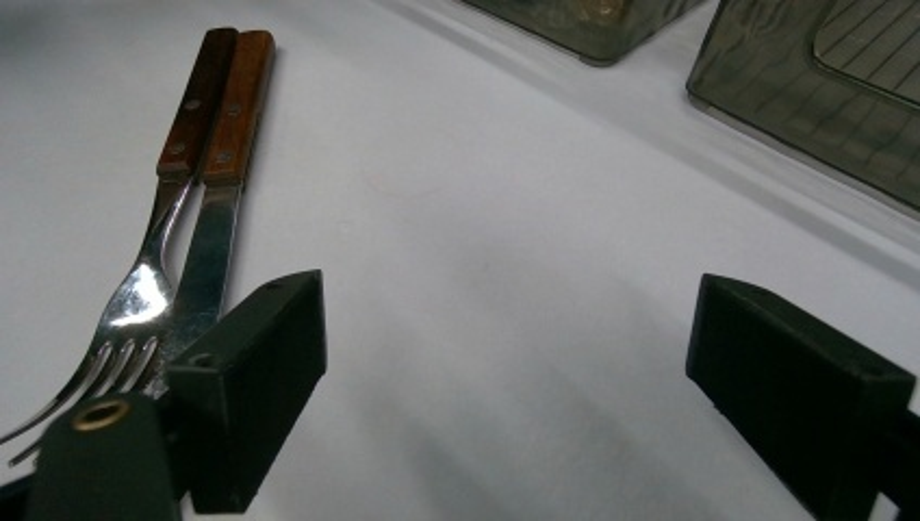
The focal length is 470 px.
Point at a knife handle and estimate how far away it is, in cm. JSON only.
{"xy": [250, 68], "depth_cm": 20.4}
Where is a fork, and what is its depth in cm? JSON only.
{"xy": [126, 341], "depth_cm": 13.7}
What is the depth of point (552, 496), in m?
0.110
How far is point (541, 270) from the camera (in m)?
0.148
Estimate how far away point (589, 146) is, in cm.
18.0
